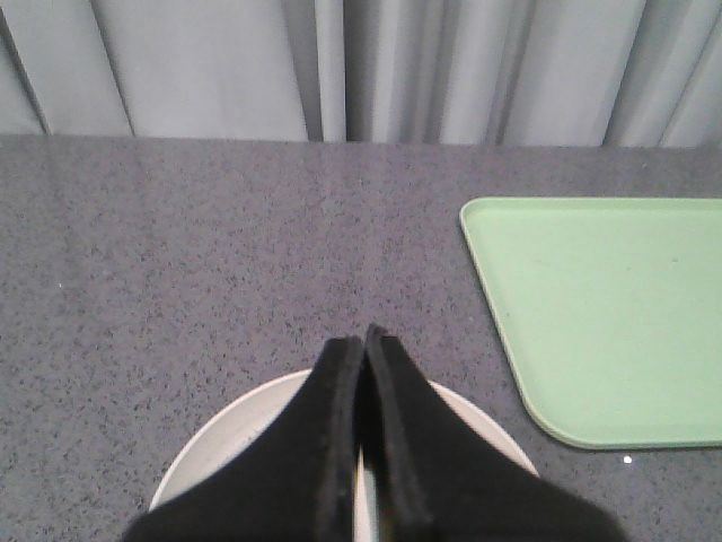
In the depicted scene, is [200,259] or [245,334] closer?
[245,334]

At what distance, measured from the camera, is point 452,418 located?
0.08m

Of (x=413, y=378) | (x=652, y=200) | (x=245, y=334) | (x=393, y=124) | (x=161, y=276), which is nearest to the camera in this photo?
(x=413, y=378)

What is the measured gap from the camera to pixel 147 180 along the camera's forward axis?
0.56 m

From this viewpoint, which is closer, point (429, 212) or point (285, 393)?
point (285, 393)

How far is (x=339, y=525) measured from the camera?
0.06 meters

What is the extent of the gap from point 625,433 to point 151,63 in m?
0.54

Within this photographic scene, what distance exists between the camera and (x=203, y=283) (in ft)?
1.43

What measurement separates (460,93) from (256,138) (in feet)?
0.78

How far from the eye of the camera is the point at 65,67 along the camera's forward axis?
571 millimetres

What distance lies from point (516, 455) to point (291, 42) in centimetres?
46.1

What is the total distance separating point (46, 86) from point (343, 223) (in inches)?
13.88

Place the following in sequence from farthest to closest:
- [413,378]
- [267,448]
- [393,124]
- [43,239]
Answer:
[393,124] → [43,239] → [413,378] → [267,448]

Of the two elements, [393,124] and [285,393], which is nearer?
[285,393]

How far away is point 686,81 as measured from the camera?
62.1cm

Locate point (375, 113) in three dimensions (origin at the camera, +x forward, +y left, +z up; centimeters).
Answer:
(63.6, -1.5, 15.2)

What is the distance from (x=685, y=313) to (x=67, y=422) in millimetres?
431

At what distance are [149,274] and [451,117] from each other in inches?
14.85

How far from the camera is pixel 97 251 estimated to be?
46.1 cm

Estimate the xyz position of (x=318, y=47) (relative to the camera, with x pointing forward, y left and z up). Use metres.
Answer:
(0.579, 0.045, 0.206)

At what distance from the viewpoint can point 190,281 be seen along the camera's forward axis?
1.435 feet

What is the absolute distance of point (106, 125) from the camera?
618 millimetres

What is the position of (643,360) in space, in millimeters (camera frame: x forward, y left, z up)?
(384, -194, -79)
